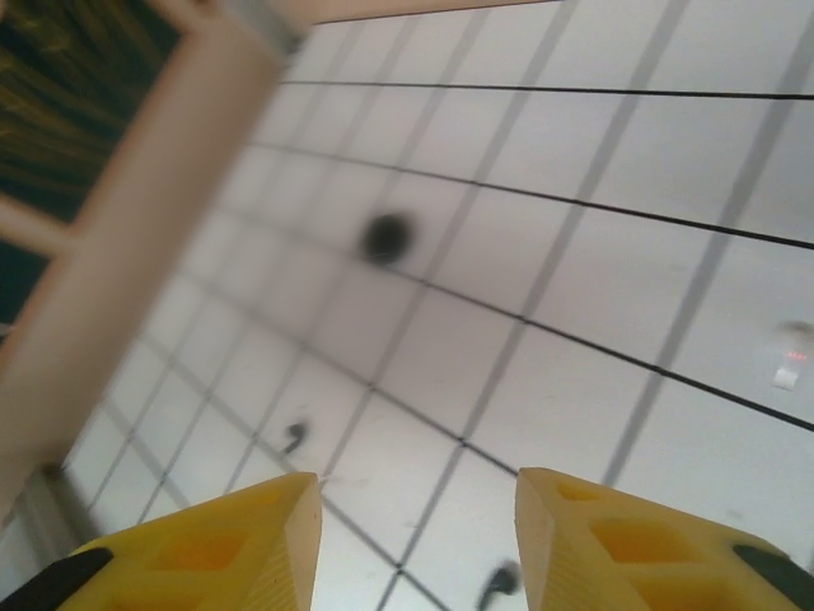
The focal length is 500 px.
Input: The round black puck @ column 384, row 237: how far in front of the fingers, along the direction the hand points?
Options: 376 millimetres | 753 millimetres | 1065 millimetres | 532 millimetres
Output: 376 millimetres
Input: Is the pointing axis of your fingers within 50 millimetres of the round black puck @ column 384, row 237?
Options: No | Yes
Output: No
